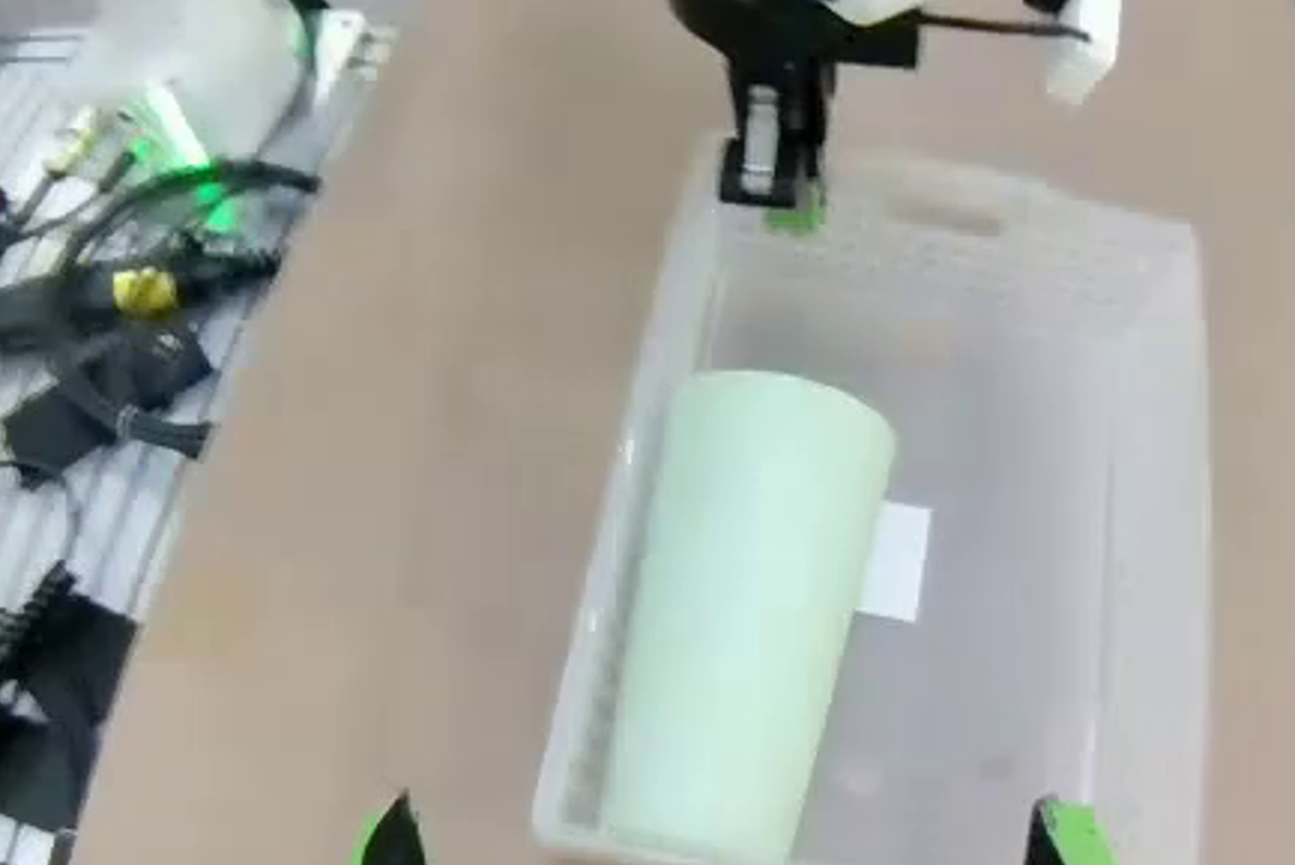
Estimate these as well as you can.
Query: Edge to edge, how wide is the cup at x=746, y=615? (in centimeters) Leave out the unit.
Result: 7.2
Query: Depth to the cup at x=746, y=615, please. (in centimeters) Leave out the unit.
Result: 33.3
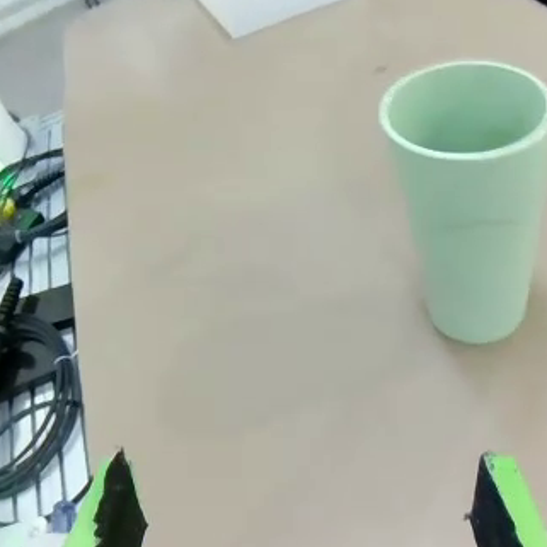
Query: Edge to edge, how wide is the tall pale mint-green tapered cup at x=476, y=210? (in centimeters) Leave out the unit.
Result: 7.4
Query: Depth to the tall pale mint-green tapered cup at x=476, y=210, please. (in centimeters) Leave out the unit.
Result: 28.9
